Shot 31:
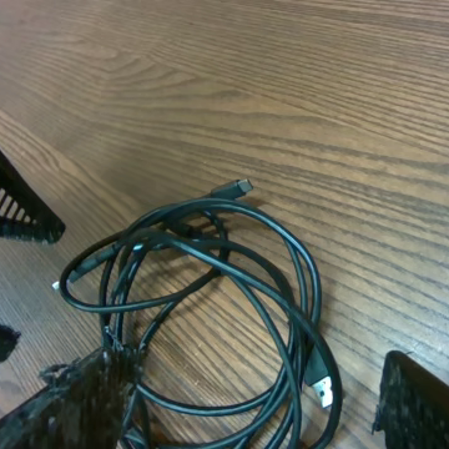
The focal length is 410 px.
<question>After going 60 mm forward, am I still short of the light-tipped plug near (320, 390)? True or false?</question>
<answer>true</answer>
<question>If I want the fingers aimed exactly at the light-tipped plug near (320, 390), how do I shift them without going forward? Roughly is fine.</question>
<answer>right 32 mm; down 94 mm</answer>
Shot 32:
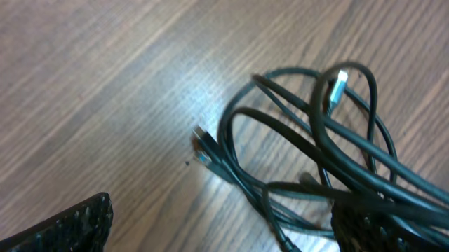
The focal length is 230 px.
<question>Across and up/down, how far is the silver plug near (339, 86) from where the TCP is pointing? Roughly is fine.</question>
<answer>right 100 mm; up 16 mm</answer>
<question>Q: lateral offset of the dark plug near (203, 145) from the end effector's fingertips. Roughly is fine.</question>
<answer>left 16 mm</answer>
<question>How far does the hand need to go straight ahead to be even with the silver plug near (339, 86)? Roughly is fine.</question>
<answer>123 mm</answer>
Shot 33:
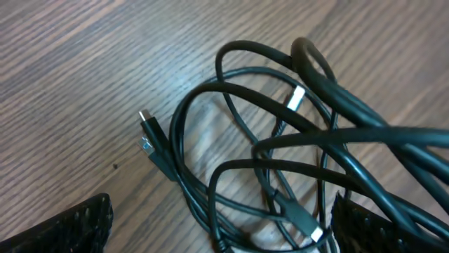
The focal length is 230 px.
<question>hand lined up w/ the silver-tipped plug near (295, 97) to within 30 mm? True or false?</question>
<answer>false</answer>
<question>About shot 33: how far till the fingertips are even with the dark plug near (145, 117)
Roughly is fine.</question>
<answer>81 mm</answer>
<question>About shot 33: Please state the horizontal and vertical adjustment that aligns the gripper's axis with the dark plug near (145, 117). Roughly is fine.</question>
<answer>left 57 mm; up 5 mm</answer>
